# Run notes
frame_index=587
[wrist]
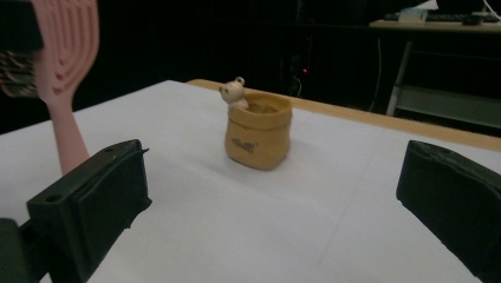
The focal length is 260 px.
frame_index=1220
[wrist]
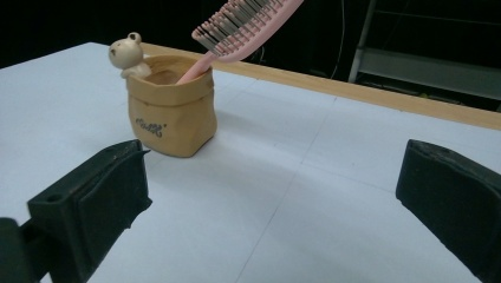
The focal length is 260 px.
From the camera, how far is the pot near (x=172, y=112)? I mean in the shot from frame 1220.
21.7 centimeters

